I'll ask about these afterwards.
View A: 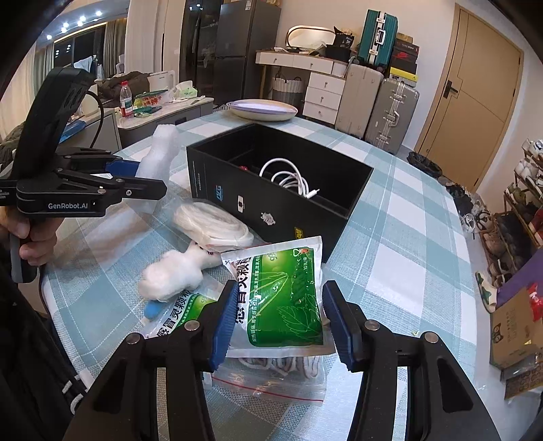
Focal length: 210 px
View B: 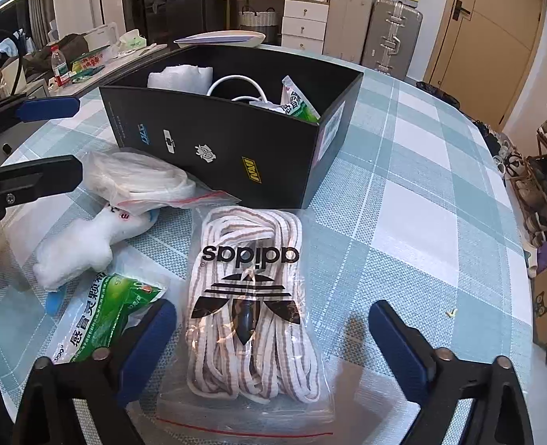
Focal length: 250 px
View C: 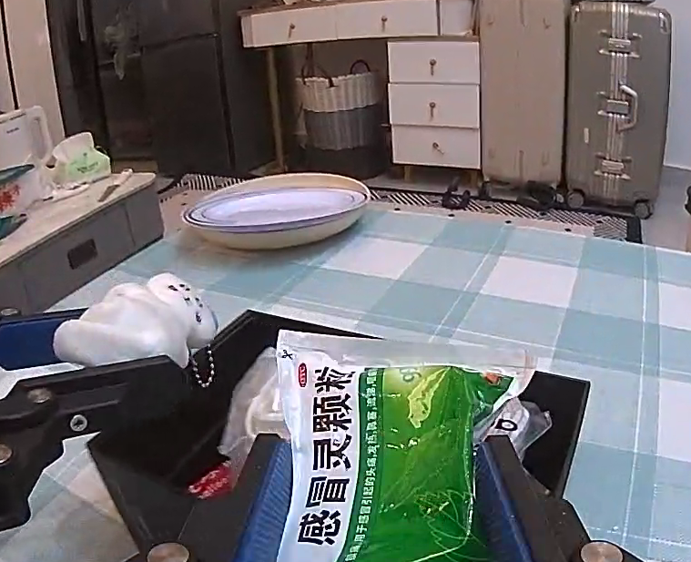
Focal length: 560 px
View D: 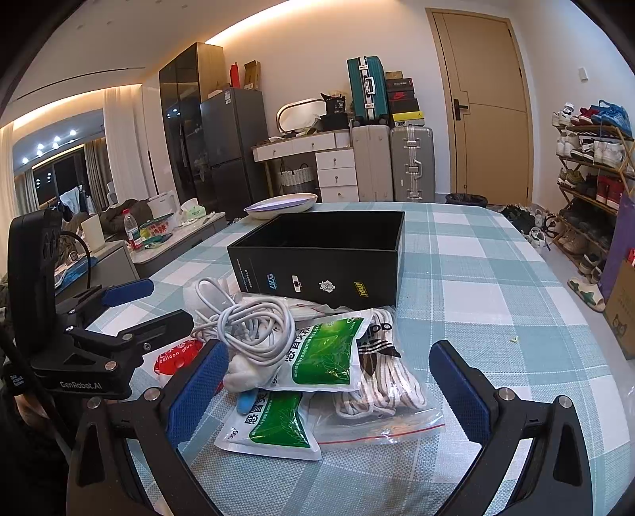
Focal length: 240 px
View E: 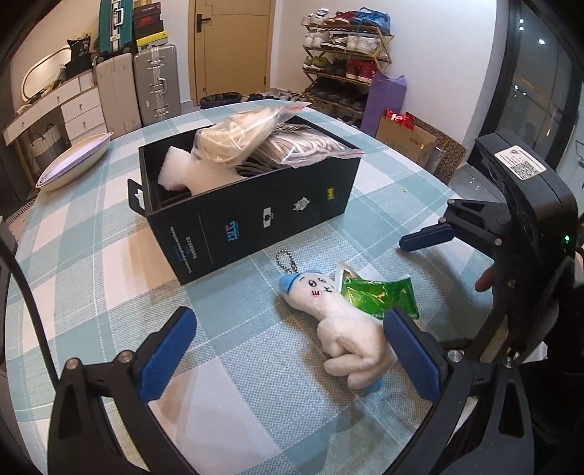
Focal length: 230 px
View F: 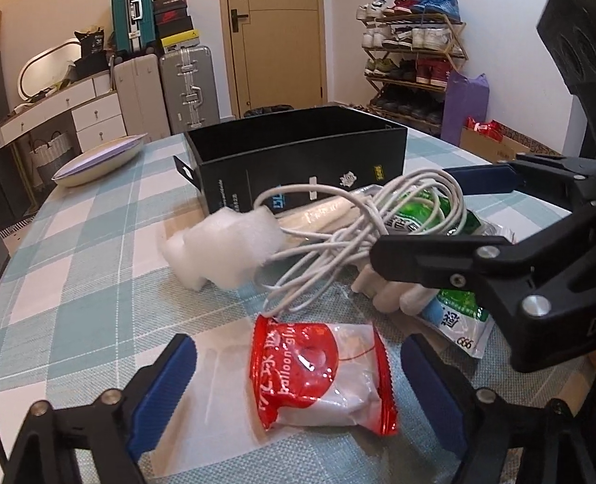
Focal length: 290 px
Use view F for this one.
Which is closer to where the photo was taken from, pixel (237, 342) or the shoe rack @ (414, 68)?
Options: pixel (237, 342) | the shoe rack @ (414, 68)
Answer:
pixel (237, 342)
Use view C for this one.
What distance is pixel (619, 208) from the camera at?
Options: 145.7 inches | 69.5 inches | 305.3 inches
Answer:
69.5 inches
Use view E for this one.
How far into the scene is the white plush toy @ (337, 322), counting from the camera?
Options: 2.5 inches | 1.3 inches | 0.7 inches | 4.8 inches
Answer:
4.8 inches
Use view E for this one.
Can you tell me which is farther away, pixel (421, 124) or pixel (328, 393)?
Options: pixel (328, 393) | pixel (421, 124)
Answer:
pixel (421, 124)
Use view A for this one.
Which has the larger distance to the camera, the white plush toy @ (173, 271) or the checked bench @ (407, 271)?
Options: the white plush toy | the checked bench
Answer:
the checked bench
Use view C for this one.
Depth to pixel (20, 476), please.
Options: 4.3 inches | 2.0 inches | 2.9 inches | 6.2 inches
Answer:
4.3 inches
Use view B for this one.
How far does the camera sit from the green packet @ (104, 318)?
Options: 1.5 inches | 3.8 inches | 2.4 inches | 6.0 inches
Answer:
3.8 inches
